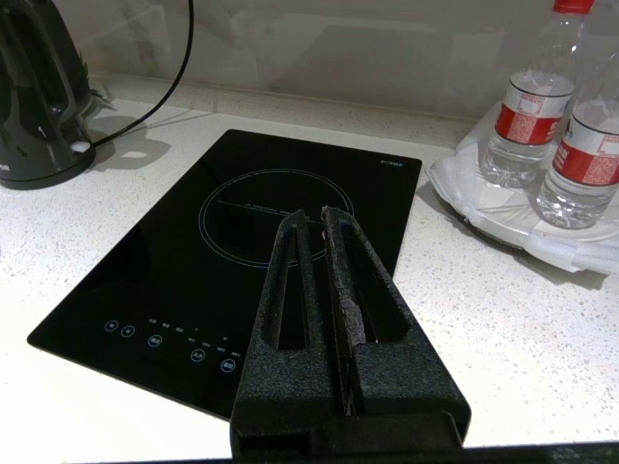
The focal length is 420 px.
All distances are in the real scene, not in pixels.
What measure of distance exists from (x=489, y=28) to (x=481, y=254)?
0.293 metres

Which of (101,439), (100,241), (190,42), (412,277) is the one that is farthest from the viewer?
(190,42)

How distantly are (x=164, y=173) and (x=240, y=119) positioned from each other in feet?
0.590

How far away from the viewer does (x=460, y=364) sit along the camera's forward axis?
0.370 m

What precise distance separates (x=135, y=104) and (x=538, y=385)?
0.759m

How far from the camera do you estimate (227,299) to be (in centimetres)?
41.8

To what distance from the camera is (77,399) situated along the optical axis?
0.343 metres

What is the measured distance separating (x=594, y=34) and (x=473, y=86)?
0.140 m

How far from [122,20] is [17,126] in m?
0.300

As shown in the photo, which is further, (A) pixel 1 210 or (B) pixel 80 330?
(A) pixel 1 210

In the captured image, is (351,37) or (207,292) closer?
(207,292)

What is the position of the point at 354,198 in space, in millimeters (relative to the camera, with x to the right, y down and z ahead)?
(58, -43, 541)

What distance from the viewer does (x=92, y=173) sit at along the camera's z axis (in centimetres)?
60.4

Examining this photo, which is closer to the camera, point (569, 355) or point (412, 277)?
point (569, 355)

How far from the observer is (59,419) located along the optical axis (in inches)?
13.00

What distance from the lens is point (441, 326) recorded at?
1.313 ft

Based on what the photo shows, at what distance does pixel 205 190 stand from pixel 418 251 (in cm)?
28.8

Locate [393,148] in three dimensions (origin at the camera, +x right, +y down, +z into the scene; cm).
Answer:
(12.4, -12.5, 62.9)

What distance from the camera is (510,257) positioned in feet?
1.540

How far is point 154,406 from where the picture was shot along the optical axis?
0.339 meters

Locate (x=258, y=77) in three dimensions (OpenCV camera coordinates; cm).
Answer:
(-8.4, -25.6, 68.3)

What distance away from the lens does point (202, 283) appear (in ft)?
1.422

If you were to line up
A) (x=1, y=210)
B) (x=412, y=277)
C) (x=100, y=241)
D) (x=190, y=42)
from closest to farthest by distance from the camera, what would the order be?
(x=412, y=277) → (x=100, y=241) → (x=1, y=210) → (x=190, y=42)
